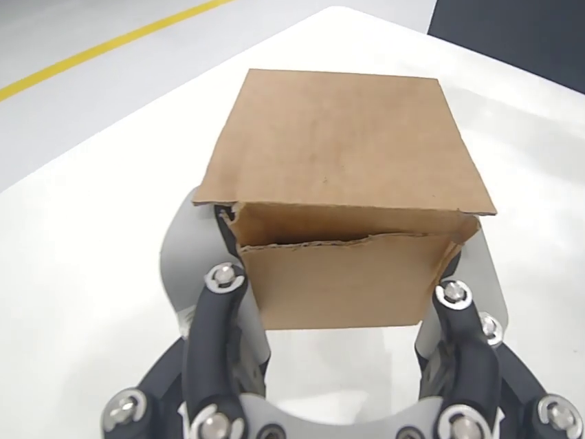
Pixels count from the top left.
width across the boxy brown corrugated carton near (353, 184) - 3 inches.
